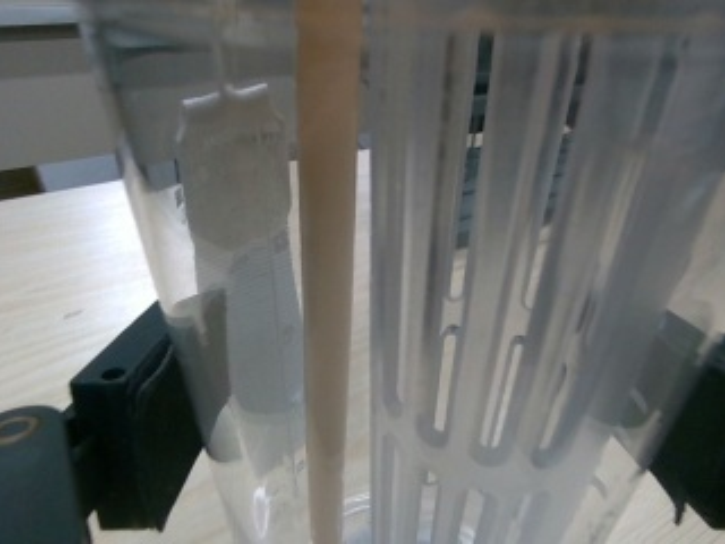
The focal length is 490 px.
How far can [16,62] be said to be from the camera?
126.4 cm

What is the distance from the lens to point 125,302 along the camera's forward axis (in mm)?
289

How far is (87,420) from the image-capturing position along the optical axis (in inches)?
2.62

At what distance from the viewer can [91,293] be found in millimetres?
296

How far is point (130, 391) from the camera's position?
0.066m

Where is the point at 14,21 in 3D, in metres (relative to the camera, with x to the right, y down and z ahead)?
(-0.852, -0.614, 1.205)

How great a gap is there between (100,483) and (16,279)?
30.1cm

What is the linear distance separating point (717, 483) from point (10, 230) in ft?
1.427

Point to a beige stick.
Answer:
(327,227)

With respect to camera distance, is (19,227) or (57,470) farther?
(19,227)

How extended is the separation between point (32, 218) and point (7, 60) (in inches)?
46.98

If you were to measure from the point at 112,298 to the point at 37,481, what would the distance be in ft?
0.875

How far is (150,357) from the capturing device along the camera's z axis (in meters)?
0.072

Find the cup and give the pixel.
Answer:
(454,282)

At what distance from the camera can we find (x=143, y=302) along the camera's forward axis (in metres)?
0.288

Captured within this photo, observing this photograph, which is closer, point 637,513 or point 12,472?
point 12,472

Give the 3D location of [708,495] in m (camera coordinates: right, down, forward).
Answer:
(0.051, 0.033, 0.072)

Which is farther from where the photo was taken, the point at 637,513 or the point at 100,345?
the point at 100,345

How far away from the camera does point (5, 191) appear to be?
5.395 feet
